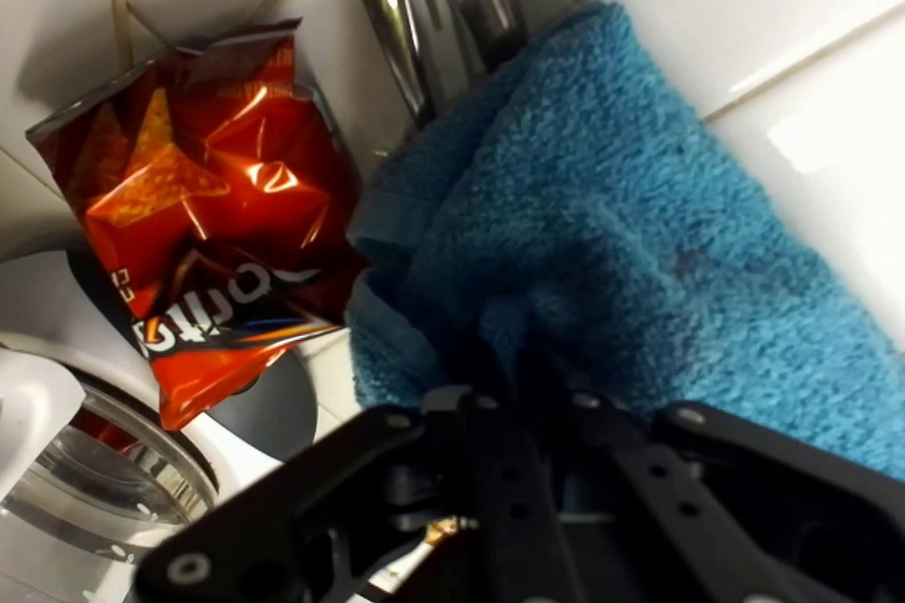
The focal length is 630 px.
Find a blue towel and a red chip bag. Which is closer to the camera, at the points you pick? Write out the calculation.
Blue towel: at (569, 234), depth ≈ 15.6 cm
Red chip bag: at (204, 173), depth ≈ 20.8 cm
Comparison: 15.6 < 20.8
Answer: blue towel
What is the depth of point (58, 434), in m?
0.276
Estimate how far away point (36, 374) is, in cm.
23.3
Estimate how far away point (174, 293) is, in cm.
21.2
